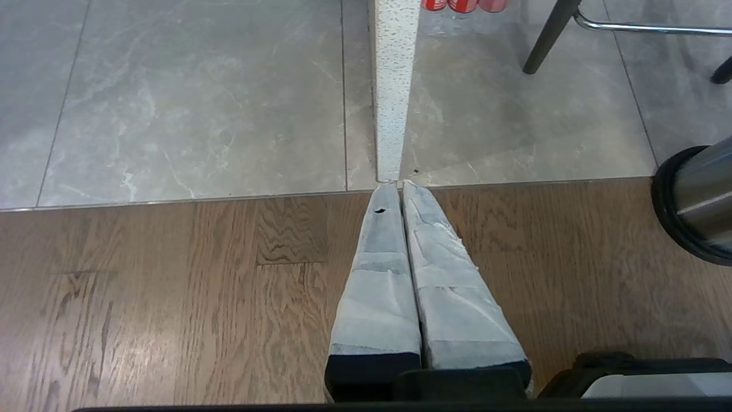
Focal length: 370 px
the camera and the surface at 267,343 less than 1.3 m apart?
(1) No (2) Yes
(2) Yes
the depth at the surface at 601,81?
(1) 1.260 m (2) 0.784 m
(2) 0.784 m
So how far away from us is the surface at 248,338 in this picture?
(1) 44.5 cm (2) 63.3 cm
(2) 63.3 cm
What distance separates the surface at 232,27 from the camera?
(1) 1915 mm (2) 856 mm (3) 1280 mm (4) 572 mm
(2) 856 mm
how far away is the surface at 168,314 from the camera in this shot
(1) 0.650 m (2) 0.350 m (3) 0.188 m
(1) 0.650 m
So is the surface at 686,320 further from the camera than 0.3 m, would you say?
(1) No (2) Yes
(2) Yes
